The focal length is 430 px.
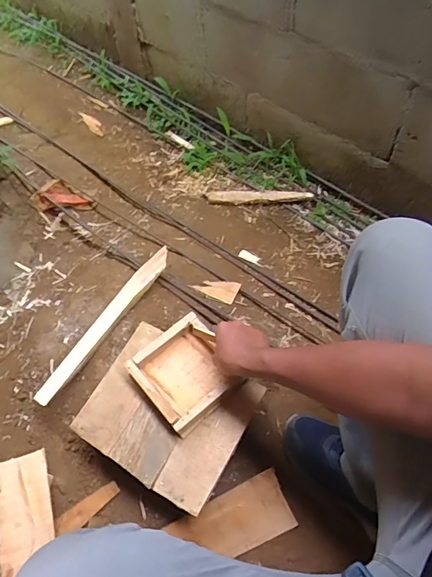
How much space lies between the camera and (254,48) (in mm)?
975

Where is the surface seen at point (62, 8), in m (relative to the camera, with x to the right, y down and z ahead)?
(-0.574, -1.047, 1.593)

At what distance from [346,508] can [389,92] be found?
0.74 meters

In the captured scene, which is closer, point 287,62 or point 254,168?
point 287,62

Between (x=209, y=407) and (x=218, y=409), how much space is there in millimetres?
16

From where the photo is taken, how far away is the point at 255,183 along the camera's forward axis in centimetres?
119.5

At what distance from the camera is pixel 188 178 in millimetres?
1299

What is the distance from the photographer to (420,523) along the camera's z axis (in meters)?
0.45

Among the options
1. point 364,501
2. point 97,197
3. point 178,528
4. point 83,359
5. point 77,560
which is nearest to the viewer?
point 77,560

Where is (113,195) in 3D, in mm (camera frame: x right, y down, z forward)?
(-305, -275, 1263)

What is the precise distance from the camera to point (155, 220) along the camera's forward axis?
118.2cm

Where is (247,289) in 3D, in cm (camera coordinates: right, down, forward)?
(7.4, 0.3, 99.4)

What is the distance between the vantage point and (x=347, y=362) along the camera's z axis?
1.488 feet

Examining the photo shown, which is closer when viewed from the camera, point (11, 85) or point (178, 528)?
point (178, 528)

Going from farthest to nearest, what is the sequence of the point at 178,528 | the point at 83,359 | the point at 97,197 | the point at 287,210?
the point at 97,197 → the point at 287,210 → the point at 83,359 → the point at 178,528

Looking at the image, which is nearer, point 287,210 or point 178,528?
point 178,528

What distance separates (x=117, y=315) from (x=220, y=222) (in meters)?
0.40

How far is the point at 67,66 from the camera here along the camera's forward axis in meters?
1.63

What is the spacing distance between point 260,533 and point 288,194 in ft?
2.56

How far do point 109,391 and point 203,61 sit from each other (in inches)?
35.47

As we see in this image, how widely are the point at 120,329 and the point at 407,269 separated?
597mm

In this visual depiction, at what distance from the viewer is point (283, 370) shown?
53.2 centimetres

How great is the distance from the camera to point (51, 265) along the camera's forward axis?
3.643ft
